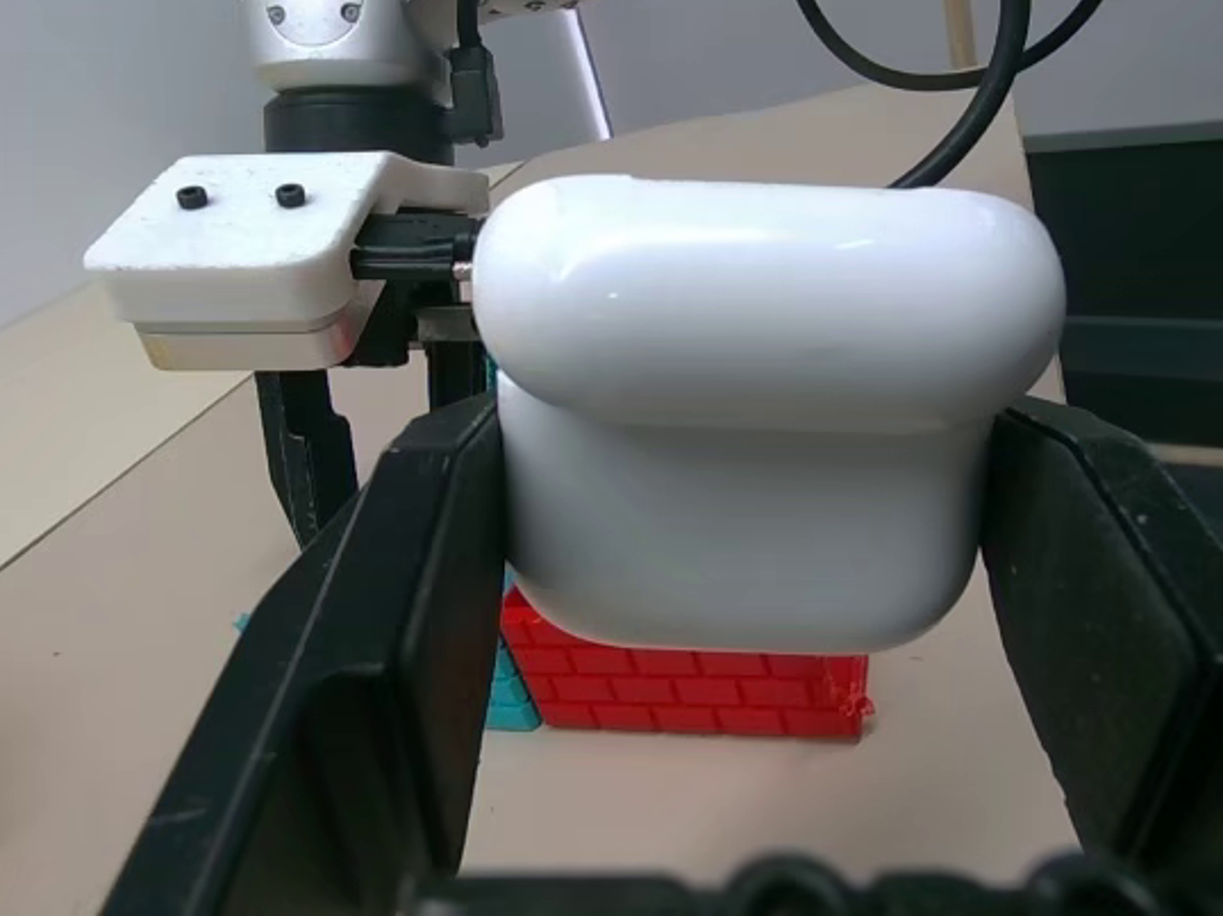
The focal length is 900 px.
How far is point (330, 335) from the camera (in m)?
0.154
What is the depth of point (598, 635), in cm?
9.3
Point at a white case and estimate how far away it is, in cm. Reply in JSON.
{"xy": [764, 417], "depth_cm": 7.8}
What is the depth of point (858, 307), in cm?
7.2
